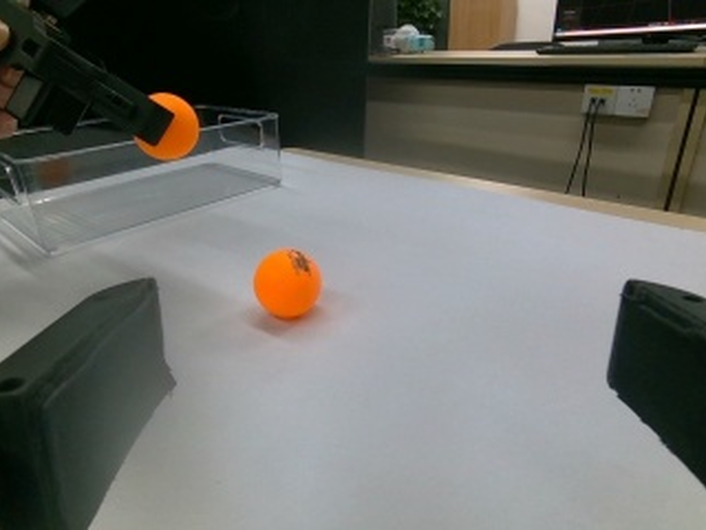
From the table at 444,336 to pixel 404,319 it is 1.1 inches.
Judging by eye, the table at 444,336 is 10.4 inches from the camera.
From where the picture was taken, pixel 519,396 is about 8.7 inches away.
Relative to the camera, pixel 184,451 sits at a depth of 7.7 inches.
Relative to the camera, pixel 336,285 sits at a depth of 12.7 inches.
Out of pixel 45,246 and pixel 404,319, the one further from the camera is pixel 45,246.
